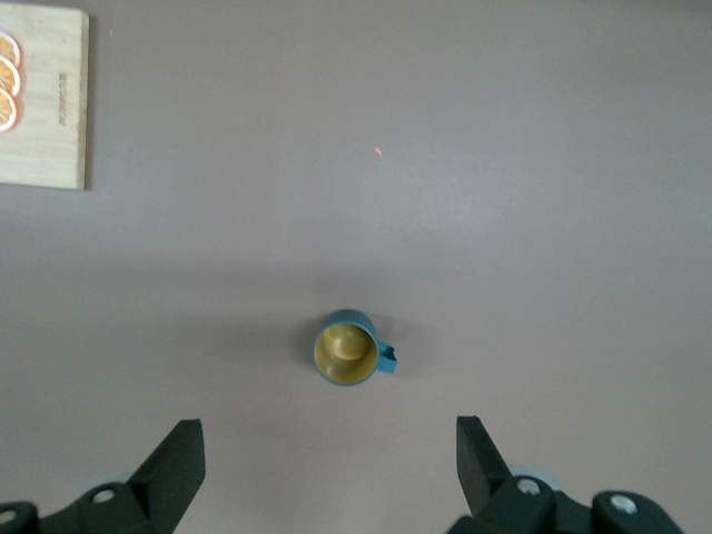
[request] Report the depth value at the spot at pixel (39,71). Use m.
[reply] ~0.588 m.
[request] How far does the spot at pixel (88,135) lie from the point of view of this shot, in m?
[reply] ~0.606 m.
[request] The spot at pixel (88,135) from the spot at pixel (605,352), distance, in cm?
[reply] ~79.7 cm.
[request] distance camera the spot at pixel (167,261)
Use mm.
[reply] ~619 mm.
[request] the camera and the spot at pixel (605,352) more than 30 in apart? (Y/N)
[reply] N.
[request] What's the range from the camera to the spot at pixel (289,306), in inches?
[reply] ~24.4 in.
